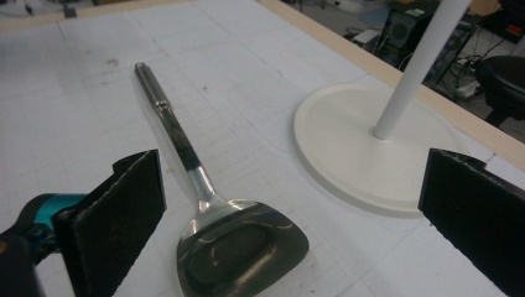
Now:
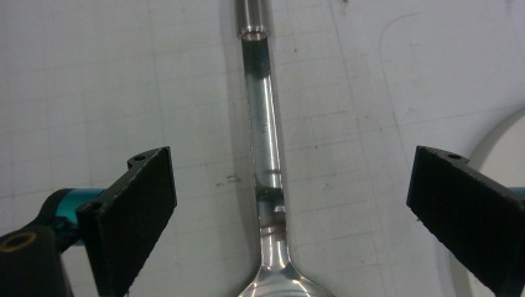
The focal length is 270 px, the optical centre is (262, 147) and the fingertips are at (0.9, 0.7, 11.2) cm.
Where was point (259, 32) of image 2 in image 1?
[164, 104]
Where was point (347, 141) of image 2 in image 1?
[227, 137]
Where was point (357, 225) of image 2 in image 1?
[249, 169]
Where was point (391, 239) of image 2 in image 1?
[270, 169]
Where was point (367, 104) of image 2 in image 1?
[232, 120]
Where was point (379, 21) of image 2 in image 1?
[224, 91]
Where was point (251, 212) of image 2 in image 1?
[186, 181]
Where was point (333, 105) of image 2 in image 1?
[215, 125]
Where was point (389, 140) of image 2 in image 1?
[249, 130]
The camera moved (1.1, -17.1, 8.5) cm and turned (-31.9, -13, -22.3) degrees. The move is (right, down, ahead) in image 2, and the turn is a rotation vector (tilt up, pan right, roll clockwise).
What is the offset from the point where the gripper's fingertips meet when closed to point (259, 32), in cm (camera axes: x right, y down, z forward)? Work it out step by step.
Same point in image 1: (164, 104)
Lens distortion: small
Without the rotation = (164, 104) rotated by (31.9, 13, 22.3) degrees = (273, -112)
Disparity in y = -112 - 32 = -144 px
Pixels from centre = -112 - 147 = -259 px
Depth = (focal length × move down - pixels from centre × move ahead) / disparity = (270 × (-17.1) - (-259) × 8.5) / (-144) = (-4617 - (-2201.5)) / (-144) = -2415.5 / (-144) = 16.8 cm
Right of the camera = (x - centre x) × depth / focal length = (259 - 262) × 16.8 / 270 = -0.2 cm
Down from the camera = (y - centre y) × depth / focal length = (32 - 147) × 16.8 / 270 = -7.2 cm
Offset = (right, down, depth) - fingertips = (-0.2, -7.2, 16.8) - (0.9, 0.7, 11.2) = (-1.1, -7.9, 5.6) cm
Would closing now pinch that exact spot? no
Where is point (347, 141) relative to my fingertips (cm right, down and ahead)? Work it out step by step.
Same point in image 1: (227, 137)
Lens distortion: small
Without the rotation = (227, 137) rotated by (31.9, 13, 22.3) degrees = (330, -34)
Disparity in y = -34 - 141 = -175 px
Pixels from centre = -34 - 147 = -181 px
Depth = (focal length × move down - pixels from centre × move ahead) / disparity = (270 × (-17.1) - (-181) × 8.5) / (-175) = (-4617 - (-1538.5)) / (-175) = -3078.5 / (-175) = 17.6 cm
Right of the camera = (x - centre x) × depth / focal length = (347 - 262) × 17.6 / 270 = 5.5 cm
Down from the camera = (y - centre y) × depth / focal length = (141 - 147) × 17.6 / 270 = -0.4 cm
Offset = (right, down, depth) - fingertips = (5.5, -0.4, 17.6) - (0.9, 0.7, 11.2) = (4.6, -1.1, 6.4) cm
Would closing now pinch that exact spot? no
